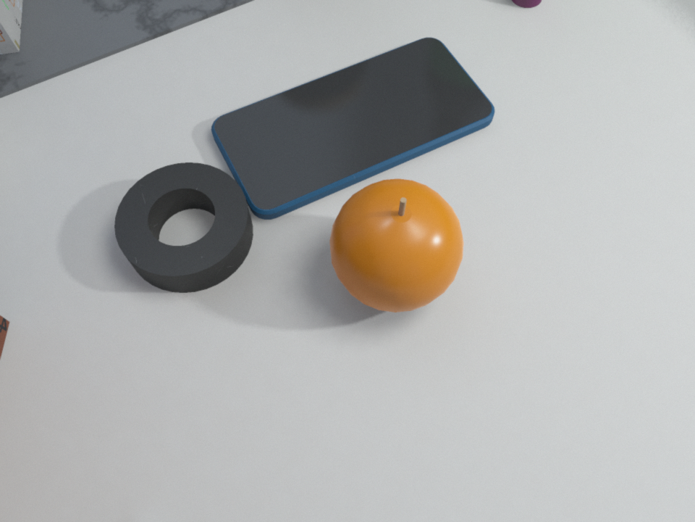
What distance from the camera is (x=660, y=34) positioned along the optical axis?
0.362 meters

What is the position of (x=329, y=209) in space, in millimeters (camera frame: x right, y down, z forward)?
(-9, -26, 304)

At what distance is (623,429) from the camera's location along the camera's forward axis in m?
0.254

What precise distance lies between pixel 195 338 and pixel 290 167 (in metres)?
0.100

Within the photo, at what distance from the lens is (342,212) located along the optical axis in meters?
0.254

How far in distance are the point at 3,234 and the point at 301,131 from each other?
0.528 ft

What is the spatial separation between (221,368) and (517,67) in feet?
0.796

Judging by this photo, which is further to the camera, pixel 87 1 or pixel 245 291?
pixel 87 1

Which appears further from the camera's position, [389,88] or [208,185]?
[389,88]

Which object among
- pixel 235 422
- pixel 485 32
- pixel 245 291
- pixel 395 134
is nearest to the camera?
pixel 235 422

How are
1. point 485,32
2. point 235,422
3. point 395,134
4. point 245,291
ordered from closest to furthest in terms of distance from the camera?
point 235,422 → point 245,291 → point 395,134 → point 485,32

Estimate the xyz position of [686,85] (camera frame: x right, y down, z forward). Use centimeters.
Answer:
(19.9, -10.2, 34.3)

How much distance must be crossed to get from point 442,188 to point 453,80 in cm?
6.9

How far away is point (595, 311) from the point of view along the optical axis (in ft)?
0.916

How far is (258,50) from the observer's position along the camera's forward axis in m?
0.355

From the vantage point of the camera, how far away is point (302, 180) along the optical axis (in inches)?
11.89

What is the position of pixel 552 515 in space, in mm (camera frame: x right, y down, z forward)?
(84, 104, 239)

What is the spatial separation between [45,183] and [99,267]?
0.207ft

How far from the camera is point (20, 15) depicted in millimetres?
360

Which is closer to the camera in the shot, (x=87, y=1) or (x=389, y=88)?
(x=389, y=88)

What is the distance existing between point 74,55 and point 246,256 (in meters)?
0.174

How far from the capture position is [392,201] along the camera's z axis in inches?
9.53

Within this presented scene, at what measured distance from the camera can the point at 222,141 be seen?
31.3 centimetres
